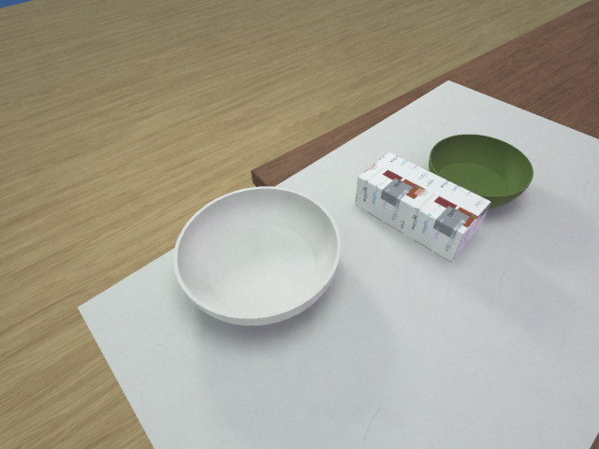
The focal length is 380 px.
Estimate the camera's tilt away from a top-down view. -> 42°.
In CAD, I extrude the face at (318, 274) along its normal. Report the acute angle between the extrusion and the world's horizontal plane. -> 54°.
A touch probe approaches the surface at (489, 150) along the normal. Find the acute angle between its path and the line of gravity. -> 71°.
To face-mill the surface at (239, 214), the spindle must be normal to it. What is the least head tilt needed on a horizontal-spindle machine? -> 41°.
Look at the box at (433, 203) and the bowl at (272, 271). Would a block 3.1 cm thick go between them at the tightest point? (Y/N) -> Y.
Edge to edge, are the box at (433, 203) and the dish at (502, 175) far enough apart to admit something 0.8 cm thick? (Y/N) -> N.
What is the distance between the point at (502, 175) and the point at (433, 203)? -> 16.0 cm.
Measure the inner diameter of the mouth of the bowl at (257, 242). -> 16.7 cm.
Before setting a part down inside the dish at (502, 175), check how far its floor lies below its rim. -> 3.7 cm.
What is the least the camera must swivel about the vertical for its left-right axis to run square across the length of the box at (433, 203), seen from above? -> 43°.
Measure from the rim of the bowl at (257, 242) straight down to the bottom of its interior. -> 4.0 cm.
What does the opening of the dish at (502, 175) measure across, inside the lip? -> 12.0 cm.
